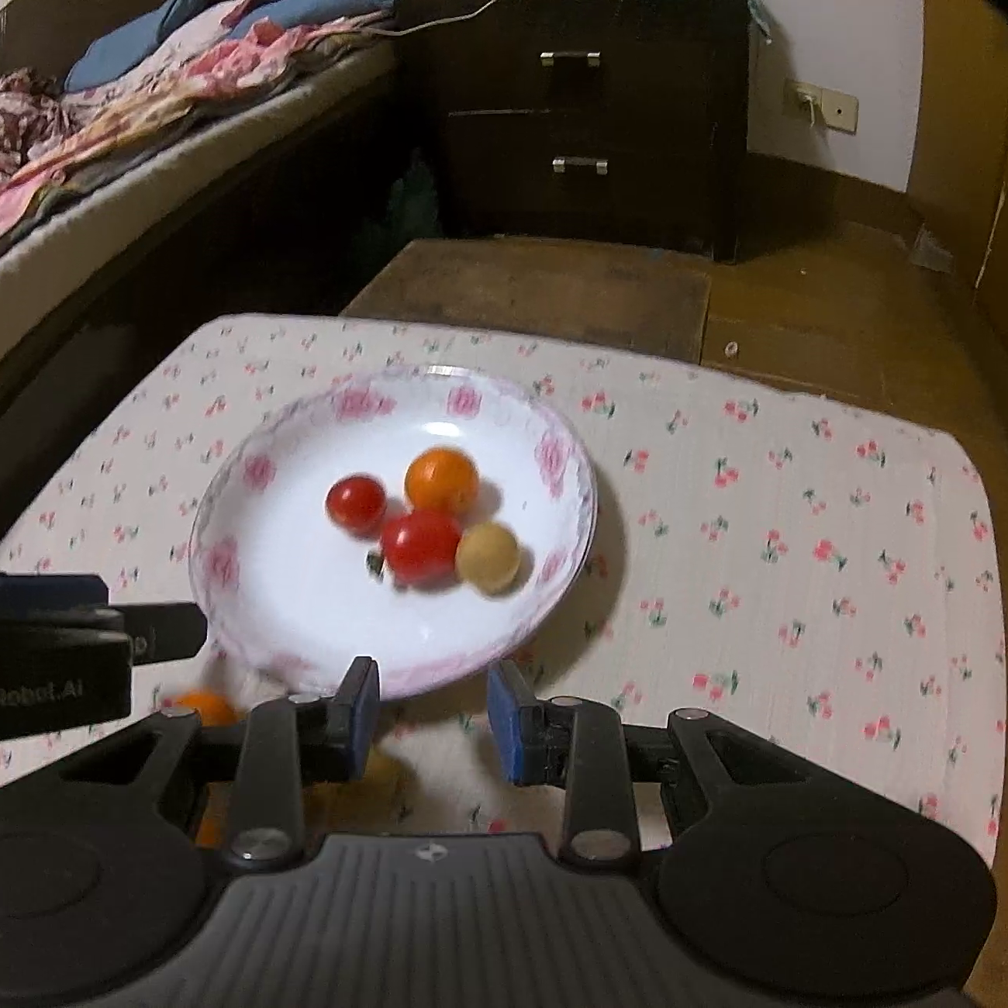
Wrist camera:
Question: If a horizontal line swept up the image from its bottom edge, which would it touch first, the small orange fruit @ [440, 481] or the dark drawer chest?
Answer: The small orange fruit.

Question: Sweeping the gripper from the image's left edge toward its right edge, which object does it meet first, the small orange fruit @ [440, 481] or the dark drawer chest?
Answer: The small orange fruit.

Question: If the dark drawer chest and the small orange fruit @ [440, 481] swapped places, on which side of the dark drawer chest would the small orange fruit @ [440, 481] then be in the image, right or left?
Answer: Right.

Question: Where would you grab the white floral plate @ [289, 596], its left or right side, to pull it out toward the nearest side edge of the image?
Answer: Left.

Question: If a flash went off at the camera, which object would its light reach last, the dark drawer chest or the small orange fruit @ [440, 481]?
Answer: The dark drawer chest.

Question: With only the camera's flash as light, would the dark drawer chest receive more flash light than the small orange fruit @ [440, 481]?
Answer: No.

